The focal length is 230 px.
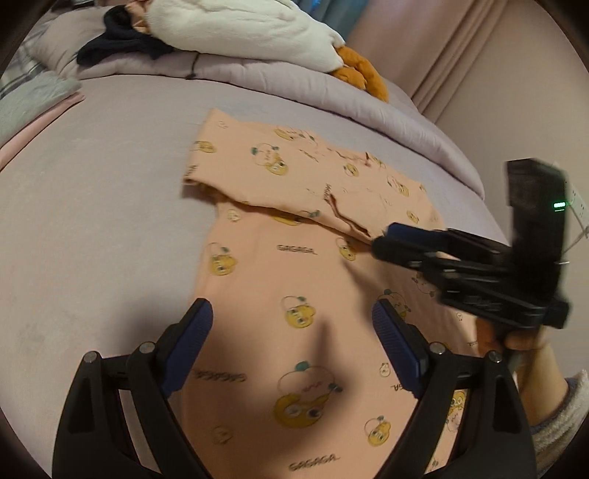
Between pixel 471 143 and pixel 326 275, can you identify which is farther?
pixel 471 143

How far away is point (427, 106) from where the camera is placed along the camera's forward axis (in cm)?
126.6

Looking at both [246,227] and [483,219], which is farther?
[483,219]

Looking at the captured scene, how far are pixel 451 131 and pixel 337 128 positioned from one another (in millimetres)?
1422

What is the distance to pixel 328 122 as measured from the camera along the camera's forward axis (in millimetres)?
433

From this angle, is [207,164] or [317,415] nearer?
[317,415]

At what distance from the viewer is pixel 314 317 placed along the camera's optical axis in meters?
0.165

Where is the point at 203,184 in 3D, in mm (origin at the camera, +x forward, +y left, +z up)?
(204, 91, 55)

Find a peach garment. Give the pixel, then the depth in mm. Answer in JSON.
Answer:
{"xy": [279, 265], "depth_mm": 183}

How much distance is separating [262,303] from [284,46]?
55.7 cm

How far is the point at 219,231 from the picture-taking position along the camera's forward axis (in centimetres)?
18.0

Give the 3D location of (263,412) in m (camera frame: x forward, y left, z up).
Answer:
(0.110, 0.020, -0.106)

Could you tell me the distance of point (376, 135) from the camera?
528 mm

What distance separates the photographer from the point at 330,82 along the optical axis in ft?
1.544

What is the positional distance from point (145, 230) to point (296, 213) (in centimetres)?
13.9

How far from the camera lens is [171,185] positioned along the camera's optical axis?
18.9 cm

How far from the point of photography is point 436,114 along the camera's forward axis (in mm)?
1279

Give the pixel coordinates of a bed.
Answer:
(92, 206)

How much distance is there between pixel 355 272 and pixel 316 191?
9.7cm
